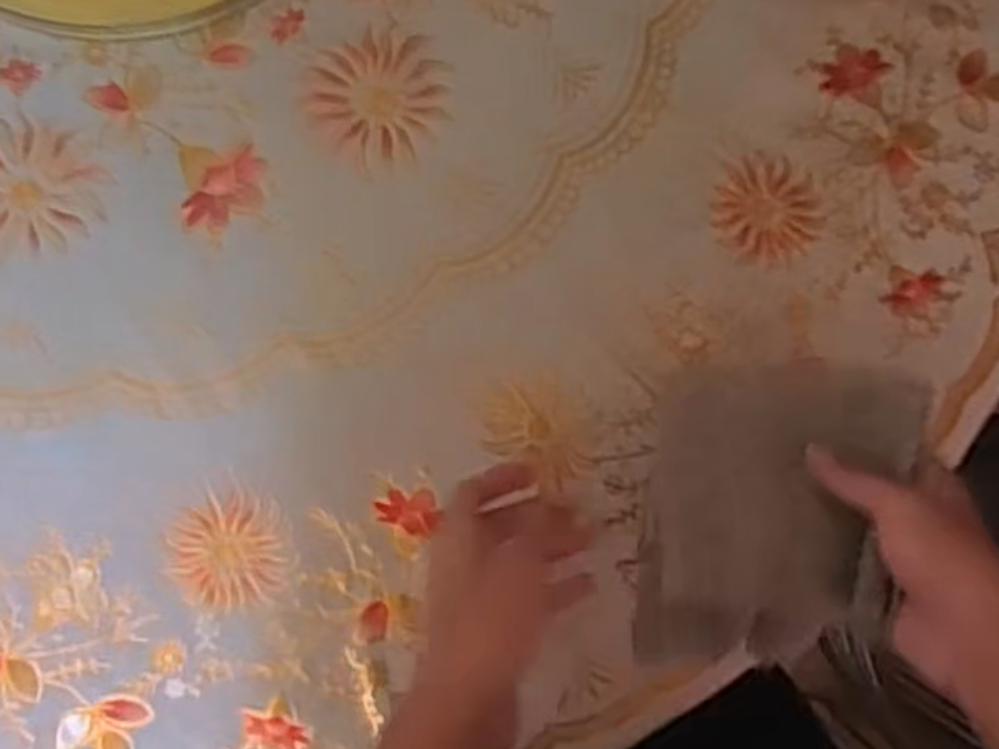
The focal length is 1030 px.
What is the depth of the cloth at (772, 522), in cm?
51.3
